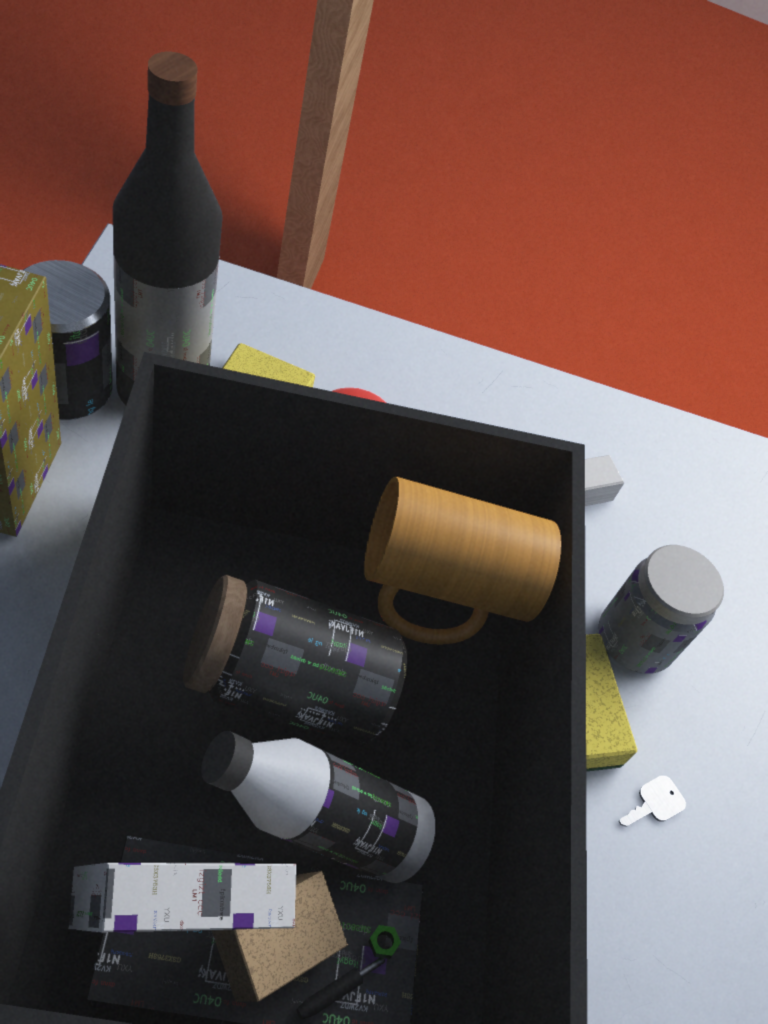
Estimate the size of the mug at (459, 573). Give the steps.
True size: about 12.1 cm
Opposite edges: (367, 547), (547, 598)
Size in the image = sqrt((547 - 367)^2 + (598 - 547)^2) = 187 px
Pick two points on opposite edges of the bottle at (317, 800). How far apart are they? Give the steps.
True size: about 5.3 cm
Opposite edges: (299, 845), (336, 757)
Size in the image = sqrt((336 - 299)^2 + (845 - 757)^2) = 95 px
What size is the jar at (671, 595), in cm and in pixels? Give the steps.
True size: about 10.6 cm
Opposite edges: (614, 659), (705, 558)
Size in the image = sqrt((705 - 614)^2 + (659 - 558)^2) = 136 px
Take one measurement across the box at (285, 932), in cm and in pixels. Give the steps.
True size: about 6.9 cm
Opposite edges: (225, 971), (332, 904)
Size in the image = sqrt((332 - 225)^2 + (971 - 904)^2) = 126 px
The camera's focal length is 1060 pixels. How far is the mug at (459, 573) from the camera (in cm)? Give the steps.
Distance from the camera = focal length * true size / size in the image = 1060 * 12.1 / 187 = 68.6 cm
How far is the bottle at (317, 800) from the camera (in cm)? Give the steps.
Distance from the camera = focal length * true size / size in the image = 1060 * 5.3 / 95 = 59.1 cm
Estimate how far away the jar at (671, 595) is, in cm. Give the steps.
Distance from the camera = focal length * true size / size in the image = 1060 * 10.6 / 136 = 82.6 cm
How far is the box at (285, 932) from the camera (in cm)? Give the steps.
Distance from the camera = focal length * true size / size in the image = 1060 * 6.9 / 126 = 58.0 cm
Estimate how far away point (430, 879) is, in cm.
70.5
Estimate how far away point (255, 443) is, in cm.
74.6
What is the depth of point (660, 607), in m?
0.759
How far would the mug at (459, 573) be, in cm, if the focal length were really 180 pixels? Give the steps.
Distance from the camera = focal length * true size / size in the image = 180 * 12.1 / 187 = 11.6 cm
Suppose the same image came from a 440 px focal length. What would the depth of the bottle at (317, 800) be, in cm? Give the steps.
Distance from the camera = focal length * true size / size in the image = 440 * 5.3 / 95 = 24.5 cm
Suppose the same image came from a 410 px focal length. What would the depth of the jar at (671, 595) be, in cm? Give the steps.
Distance from the camera = focal length * true size / size in the image = 410 * 10.6 / 136 = 32.0 cm
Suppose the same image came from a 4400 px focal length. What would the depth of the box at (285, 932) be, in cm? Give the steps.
Distance from the camera = focal length * true size / size in the image = 4400 * 6.9 / 126 = 241.0 cm
